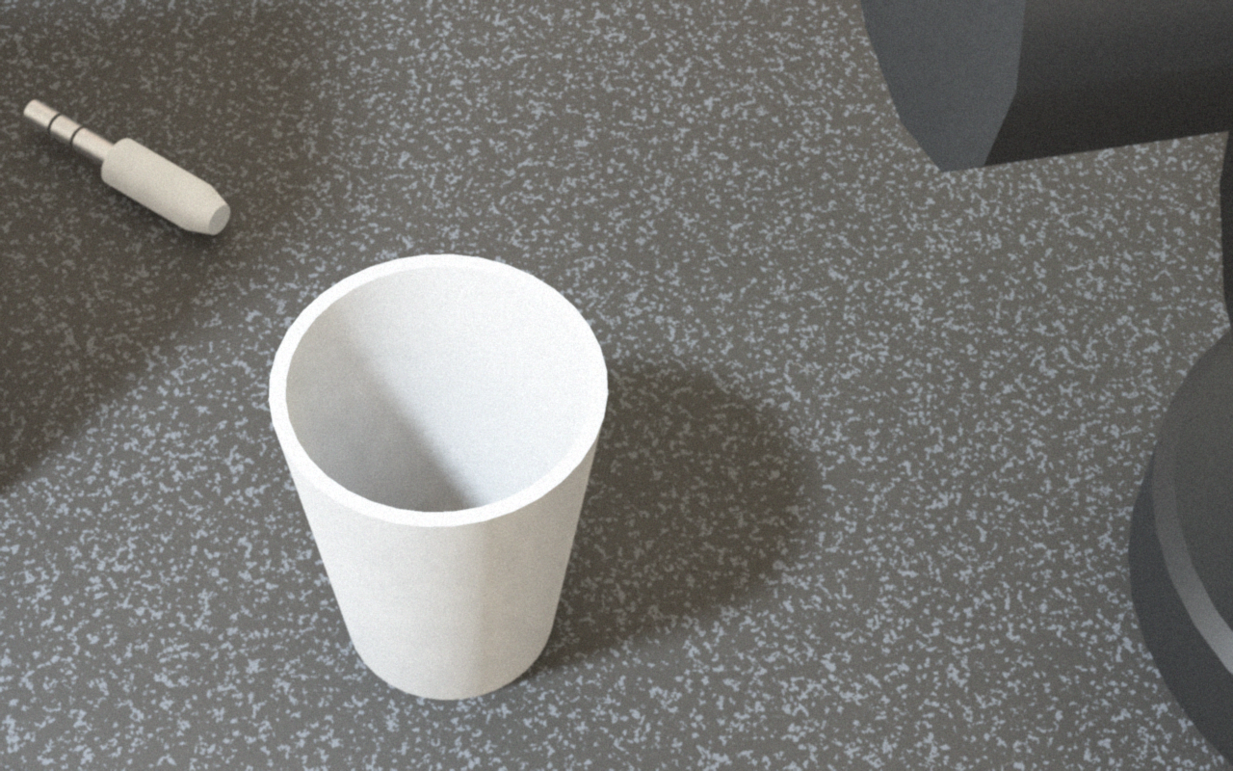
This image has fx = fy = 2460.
How far from the camera would you say the plug at x=139, y=172 is?
Answer:
60.8 cm
Quick one: depth of the cup at x=442, y=435?
Answer:
53.7 cm
What's the camera's distance to the point at x=385, y=633?
Answer:
51.2 cm
Along the viewing direction, how far away is the point at x=287, y=306?
Answer:
59.9 cm
Measure the straight-line distance from the plug at x=139, y=172 to the cup at x=442, y=435.
Answer:
12.5 cm
